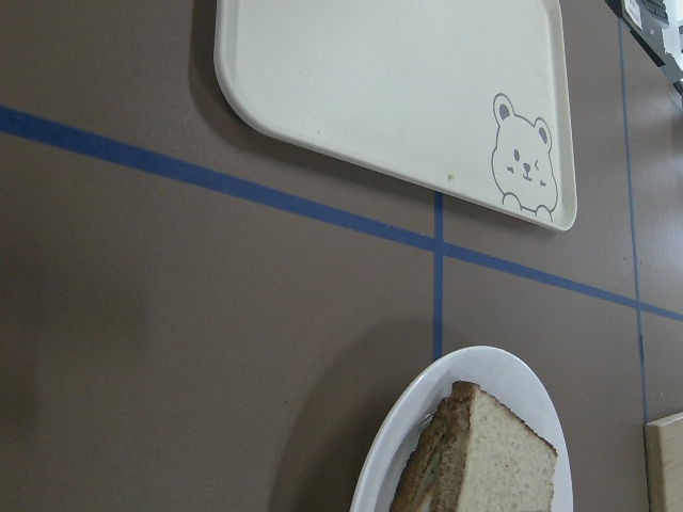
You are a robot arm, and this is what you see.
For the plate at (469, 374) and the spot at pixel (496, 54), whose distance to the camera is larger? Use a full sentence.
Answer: Between the plate at (469, 374) and the spot at pixel (496, 54), the greater distance from the camera belongs to the spot at pixel (496, 54).
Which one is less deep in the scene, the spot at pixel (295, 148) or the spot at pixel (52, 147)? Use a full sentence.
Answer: In this photo, of the spot at pixel (295, 148) and the spot at pixel (52, 147), the one closer to the camera is the spot at pixel (52, 147).
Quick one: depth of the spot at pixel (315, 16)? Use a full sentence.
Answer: The range from the camera to the spot at pixel (315, 16) is 0.287m.
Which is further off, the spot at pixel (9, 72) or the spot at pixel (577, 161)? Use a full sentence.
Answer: Between the spot at pixel (9, 72) and the spot at pixel (577, 161), the object deeper in the scene is the spot at pixel (577, 161).
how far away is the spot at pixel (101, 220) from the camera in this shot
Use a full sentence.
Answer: The camera depth at the spot at pixel (101, 220) is 0.199m.
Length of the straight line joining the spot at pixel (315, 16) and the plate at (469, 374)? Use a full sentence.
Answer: Measured point to point, the spot at pixel (315, 16) and the plate at (469, 374) are 0.230m apart.
